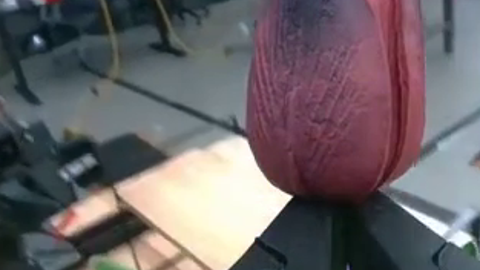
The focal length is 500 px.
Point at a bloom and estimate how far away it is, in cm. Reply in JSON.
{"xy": [335, 79], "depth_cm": 9.1}
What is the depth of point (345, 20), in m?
0.091
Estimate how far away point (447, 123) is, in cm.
288.5
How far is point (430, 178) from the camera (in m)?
2.396
